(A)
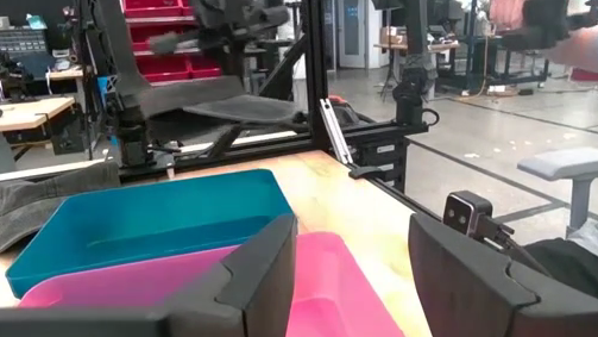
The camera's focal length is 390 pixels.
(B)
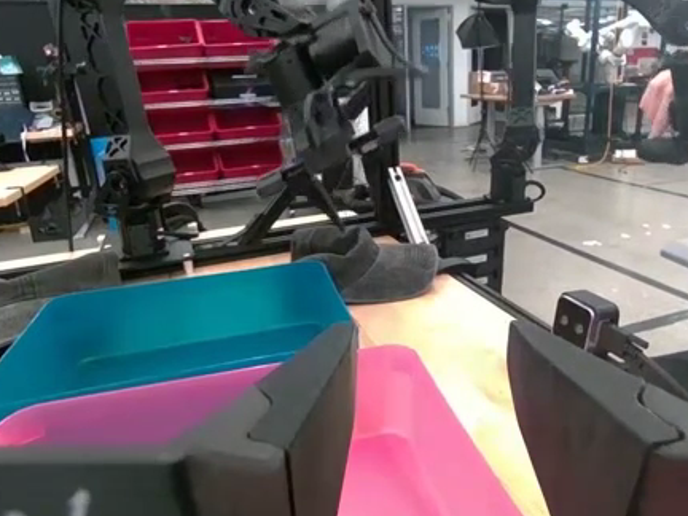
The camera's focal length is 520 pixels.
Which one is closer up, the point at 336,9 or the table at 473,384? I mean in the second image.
table at 473,384
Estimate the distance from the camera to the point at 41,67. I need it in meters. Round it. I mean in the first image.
3.7
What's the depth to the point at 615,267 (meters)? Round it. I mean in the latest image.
2.7
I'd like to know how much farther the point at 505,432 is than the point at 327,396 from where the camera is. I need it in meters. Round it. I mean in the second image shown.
0.3
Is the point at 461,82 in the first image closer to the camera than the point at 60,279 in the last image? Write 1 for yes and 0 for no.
0
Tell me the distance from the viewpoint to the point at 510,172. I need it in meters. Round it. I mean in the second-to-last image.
2.7
